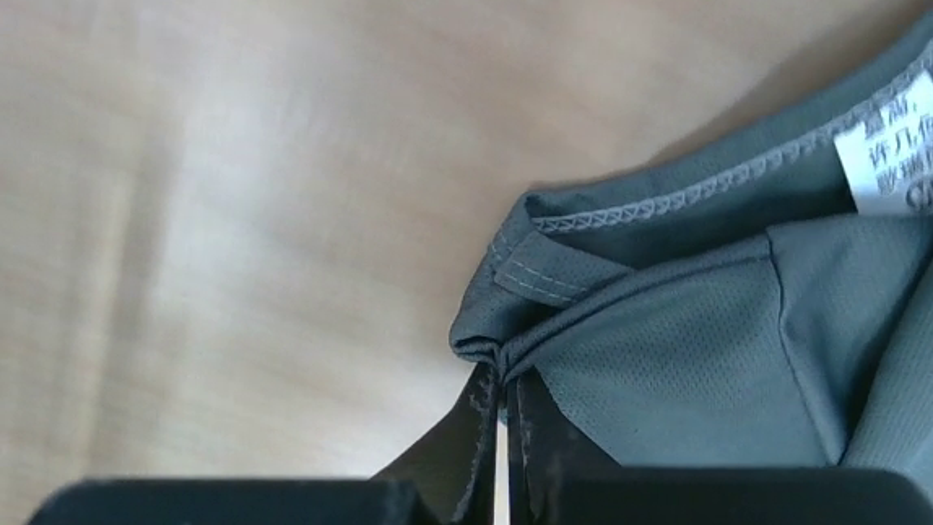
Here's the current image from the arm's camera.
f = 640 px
After going 10 mm forward, am I still short of the white label at (x=912, y=163)?
Yes

Tell me whether the white label at (x=912, y=163) sits left of the fingers.
No

